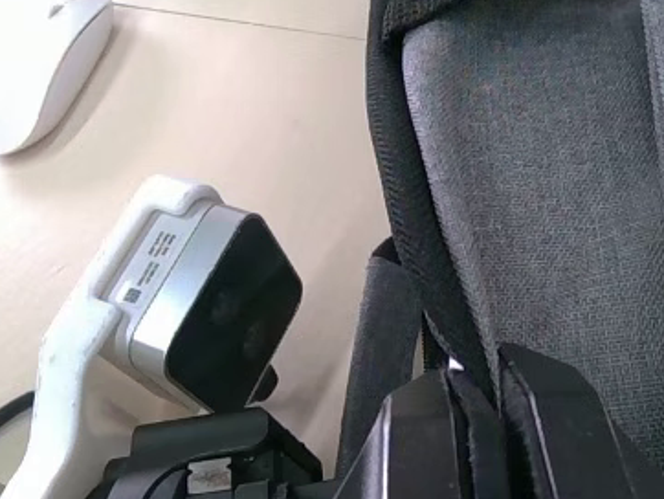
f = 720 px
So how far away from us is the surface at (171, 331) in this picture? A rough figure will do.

approx. 14cm

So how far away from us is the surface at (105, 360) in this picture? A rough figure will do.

approx. 15cm

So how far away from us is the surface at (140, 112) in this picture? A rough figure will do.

approx. 36cm

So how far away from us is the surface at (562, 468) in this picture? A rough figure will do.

approx. 6cm

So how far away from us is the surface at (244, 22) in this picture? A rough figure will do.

approx. 38cm

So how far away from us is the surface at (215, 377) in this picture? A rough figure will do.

approx. 15cm

